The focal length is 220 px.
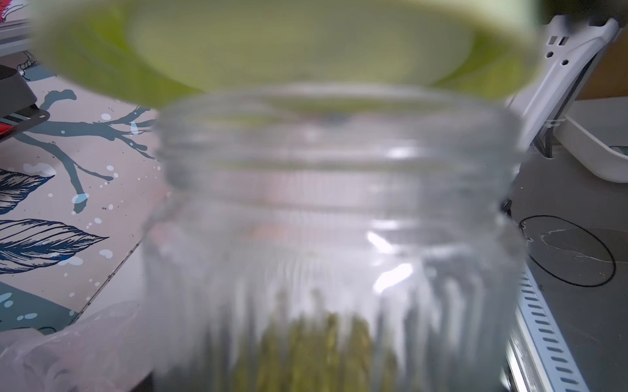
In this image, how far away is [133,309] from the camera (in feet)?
0.65

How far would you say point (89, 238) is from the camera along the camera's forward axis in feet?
1.65

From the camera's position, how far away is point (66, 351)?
5.69 inches

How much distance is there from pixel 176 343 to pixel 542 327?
49.2cm

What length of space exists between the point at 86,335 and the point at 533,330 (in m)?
0.53

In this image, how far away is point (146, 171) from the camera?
627 mm

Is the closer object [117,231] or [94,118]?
[94,118]

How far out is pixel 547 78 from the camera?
0.889 feet

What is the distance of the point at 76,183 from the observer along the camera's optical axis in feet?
1.58

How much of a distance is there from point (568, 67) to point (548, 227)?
32.2 cm

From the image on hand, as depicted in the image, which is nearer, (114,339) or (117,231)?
(114,339)

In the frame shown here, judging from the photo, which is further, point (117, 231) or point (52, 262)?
point (117, 231)

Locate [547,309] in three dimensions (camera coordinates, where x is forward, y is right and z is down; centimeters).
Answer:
(34.6, 37.0, 17.4)

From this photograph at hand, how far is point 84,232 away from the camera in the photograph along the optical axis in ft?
1.63

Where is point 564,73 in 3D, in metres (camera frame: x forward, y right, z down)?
(0.260, 0.298, -0.132)

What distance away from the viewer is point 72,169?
475 millimetres

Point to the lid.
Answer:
(271, 43)

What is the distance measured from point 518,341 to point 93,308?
0.77 m
